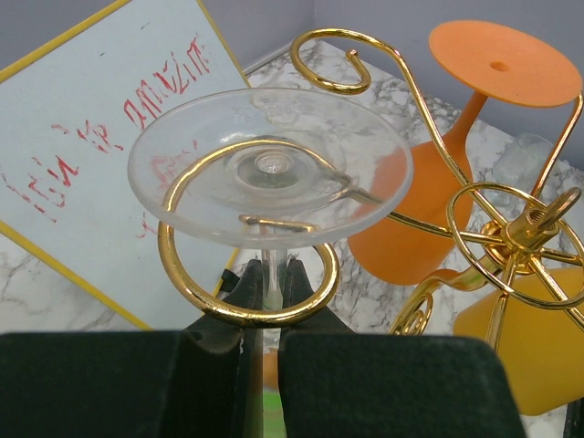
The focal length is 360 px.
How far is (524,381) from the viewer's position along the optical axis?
24.3 cm

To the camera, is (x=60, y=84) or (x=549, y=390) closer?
(x=549, y=390)

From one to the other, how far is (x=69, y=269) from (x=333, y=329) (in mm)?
281

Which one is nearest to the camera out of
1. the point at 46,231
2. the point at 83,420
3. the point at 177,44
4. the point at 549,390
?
the point at 83,420

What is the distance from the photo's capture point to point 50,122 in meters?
0.283

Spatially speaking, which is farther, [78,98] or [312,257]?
[312,257]

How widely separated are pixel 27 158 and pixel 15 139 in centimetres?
1.5

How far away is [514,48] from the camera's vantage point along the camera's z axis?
18.6cm

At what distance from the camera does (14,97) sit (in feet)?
0.864

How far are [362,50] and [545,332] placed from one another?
31.73 inches

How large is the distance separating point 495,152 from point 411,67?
28.3 centimetres

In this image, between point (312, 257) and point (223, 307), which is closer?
point (223, 307)

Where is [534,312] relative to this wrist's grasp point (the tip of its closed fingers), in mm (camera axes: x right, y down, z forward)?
(161, 39, 80)

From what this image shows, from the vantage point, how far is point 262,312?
88 millimetres

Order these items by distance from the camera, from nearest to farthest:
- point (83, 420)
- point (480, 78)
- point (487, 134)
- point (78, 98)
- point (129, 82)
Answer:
point (83, 420) < point (480, 78) < point (78, 98) < point (129, 82) < point (487, 134)

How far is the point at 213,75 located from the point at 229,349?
0.448 meters

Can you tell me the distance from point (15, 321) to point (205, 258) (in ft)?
0.697

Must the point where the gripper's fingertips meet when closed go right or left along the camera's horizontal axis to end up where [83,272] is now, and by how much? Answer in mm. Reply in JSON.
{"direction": "left", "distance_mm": 169}

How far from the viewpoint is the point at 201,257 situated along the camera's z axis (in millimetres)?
402

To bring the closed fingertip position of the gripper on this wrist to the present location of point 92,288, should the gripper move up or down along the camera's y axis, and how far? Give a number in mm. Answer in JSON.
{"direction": "down", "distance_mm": 36}

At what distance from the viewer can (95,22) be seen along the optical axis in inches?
12.78

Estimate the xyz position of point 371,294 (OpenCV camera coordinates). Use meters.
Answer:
(0.102, 0.094, 0.476)

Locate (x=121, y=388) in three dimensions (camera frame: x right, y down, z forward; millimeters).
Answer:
(-15, 14, 31)

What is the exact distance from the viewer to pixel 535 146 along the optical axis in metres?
0.561

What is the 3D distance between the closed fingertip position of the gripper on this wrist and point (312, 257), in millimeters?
349

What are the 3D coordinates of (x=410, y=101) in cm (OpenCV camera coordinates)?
(25.1, -26.5, 77.5)

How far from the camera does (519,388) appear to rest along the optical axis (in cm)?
24.7
